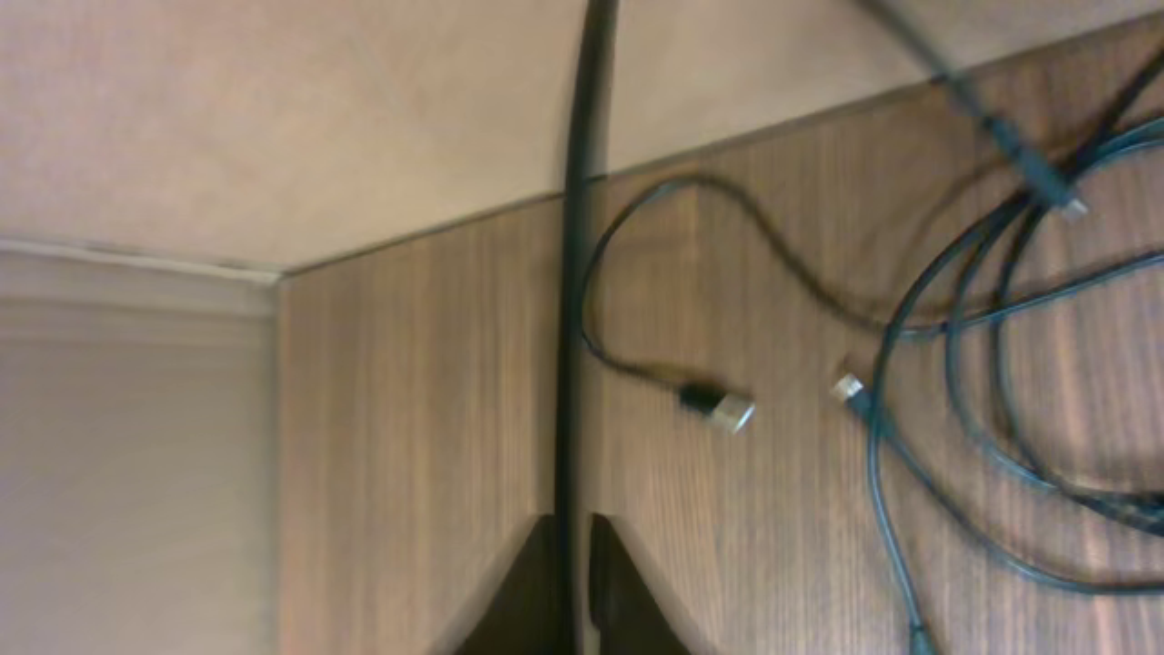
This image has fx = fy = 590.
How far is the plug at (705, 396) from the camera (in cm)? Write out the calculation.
Actual size ~ 3.2 cm
Edge pixels: (682, 384), (748, 419)
Size in pixels = sqrt((748 - 682)**2 + (419 - 384)**2) = 75 px
Distance from the camera = focal length * actual size / size in pixels = 590 * 3.2 / 75 = 25.2 cm
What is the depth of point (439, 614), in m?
0.355
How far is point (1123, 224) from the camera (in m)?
0.180
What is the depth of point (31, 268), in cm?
38.9
